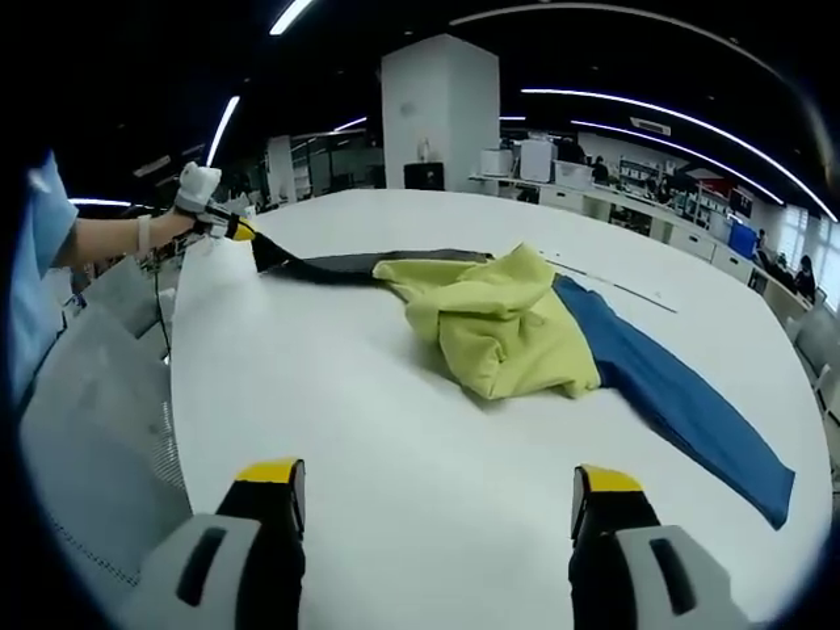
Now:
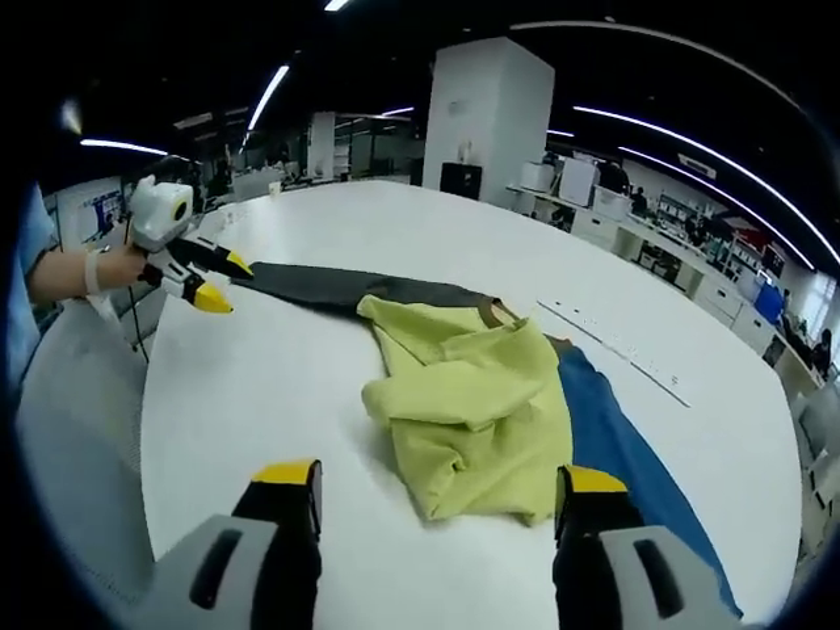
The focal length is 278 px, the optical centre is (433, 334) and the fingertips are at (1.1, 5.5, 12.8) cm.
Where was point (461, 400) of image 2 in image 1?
[489, 295]
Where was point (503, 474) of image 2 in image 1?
[533, 359]
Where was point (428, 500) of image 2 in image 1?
[483, 383]
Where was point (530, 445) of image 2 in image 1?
[550, 337]
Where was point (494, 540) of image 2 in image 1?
[546, 412]
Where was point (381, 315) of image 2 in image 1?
[396, 272]
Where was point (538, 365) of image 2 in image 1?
[539, 274]
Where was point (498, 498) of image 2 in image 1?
[536, 377]
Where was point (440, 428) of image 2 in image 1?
[479, 320]
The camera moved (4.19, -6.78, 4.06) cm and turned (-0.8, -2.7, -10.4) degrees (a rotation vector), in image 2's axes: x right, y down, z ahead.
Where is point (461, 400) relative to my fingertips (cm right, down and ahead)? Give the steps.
In image 1: (489, 295)
Lens distortion: small
Corrected for the turn = (489, 295) rotated by (0.8, 2.7, 10.4) degrees = (509, 303)
Disparity in y = 303 − 400 = -97 px
Pixels from centre = 303 − 334 = -31 px
Depth = (focal length × move down − pixels from centre × move ahead) ÷ disparity = (278 × (-6.78) − (-31) × 4.06) ÷ (-97) = (-1884.84 − (-125.86)) ÷ (-97) = -1758.98 ÷ (-97) = 18.1 cm
Right of the camera ≈ 1.9 cm
Down from the camera ≈ 4.4 cm
Offset = (right, down, depth) − fingertips = (1.9, 4.4, 18.1) − (1.1, 5.5, 12.8) = (0.8, -1.1, 5.3) cm
Between the fingers? no
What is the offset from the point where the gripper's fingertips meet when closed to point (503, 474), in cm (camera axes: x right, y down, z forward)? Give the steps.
In image 1: (533, 359)
Lens distortion: too large to triangulate
Depth by eye ≈ 17.3 cm
Right of the camera ≈ 4.9 cm
Down from the camera ≈ 9.8 cm
Offset = (right, down, depth) − fingertips = (4.9, 9.8, 17.3) − (1.1, 5.5, 12.8) = (3.8, 4.3, 4.5) cm
Between the fingers? no
